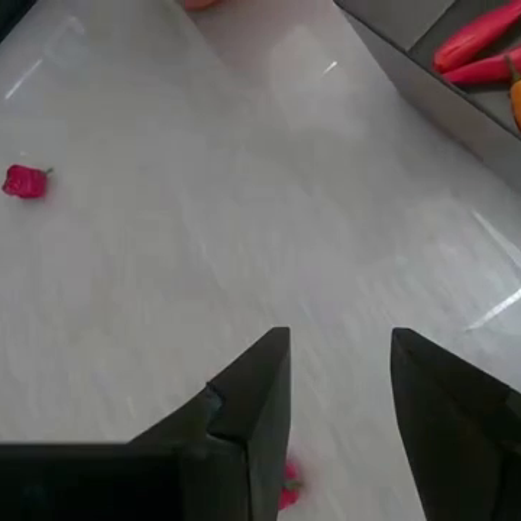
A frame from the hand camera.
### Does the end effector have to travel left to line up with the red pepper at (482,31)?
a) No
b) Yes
a

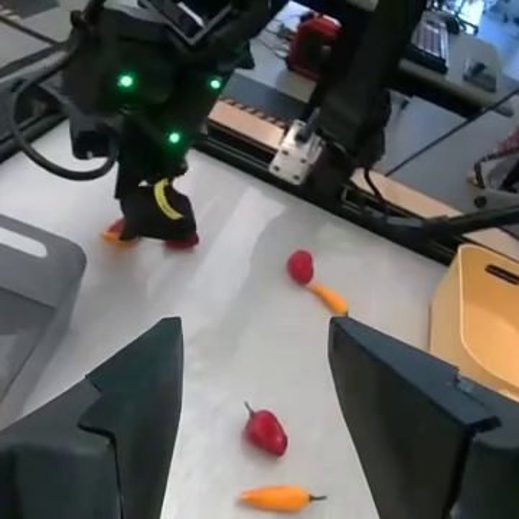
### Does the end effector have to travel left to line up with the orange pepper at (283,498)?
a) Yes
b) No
b

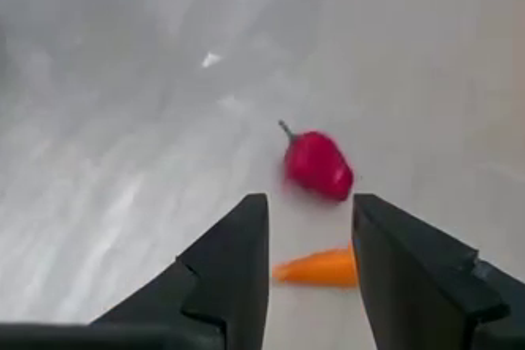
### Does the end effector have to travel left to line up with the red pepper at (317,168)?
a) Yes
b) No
b

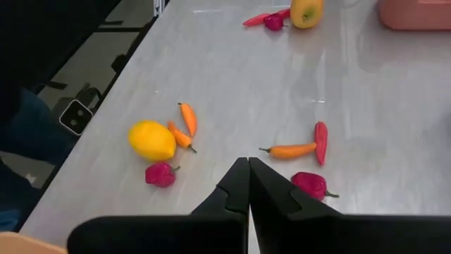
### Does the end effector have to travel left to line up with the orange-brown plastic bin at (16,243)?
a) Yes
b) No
a

